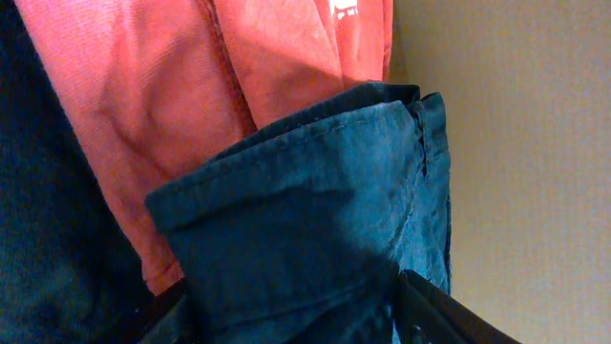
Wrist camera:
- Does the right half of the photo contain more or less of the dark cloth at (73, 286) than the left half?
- Less.
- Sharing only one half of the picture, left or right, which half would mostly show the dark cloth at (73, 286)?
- Left.
